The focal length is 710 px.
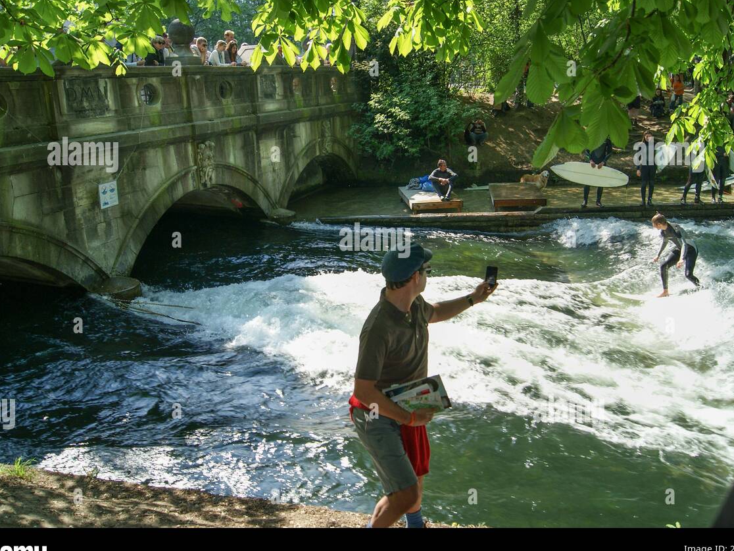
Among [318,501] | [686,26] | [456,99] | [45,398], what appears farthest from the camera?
[456,99]

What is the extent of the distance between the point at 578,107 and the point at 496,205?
48.8 feet

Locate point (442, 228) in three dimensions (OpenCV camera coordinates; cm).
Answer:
(180, -111, 1701)

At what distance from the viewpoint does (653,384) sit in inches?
346

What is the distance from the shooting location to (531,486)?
6.49 metres

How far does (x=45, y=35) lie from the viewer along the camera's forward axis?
6939 mm

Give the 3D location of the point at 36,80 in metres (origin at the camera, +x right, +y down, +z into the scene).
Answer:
(-4.56, -2.69, 9.89)

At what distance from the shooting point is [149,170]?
12853 millimetres

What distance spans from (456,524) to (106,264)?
28.4ft

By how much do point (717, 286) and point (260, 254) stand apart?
8715 mm

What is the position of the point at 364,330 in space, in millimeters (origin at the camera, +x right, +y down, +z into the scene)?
(-12, 283, 3701)

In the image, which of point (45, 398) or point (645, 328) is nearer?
point (45, 398)

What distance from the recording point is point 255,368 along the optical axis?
30.6 feet

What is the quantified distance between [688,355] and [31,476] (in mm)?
8153

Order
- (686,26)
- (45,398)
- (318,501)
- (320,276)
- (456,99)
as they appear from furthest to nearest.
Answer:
(456,99), (320,276), (45,398), (318,501), (686,26)

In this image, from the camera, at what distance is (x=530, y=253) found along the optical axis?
49.7 feet

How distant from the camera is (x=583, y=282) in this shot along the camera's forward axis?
13.2 m

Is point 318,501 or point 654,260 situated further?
point 654,260

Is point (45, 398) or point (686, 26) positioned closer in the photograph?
point (686, 26)

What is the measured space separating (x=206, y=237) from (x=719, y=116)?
12.0 metres

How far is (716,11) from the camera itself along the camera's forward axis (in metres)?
3.42

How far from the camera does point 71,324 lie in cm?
1051
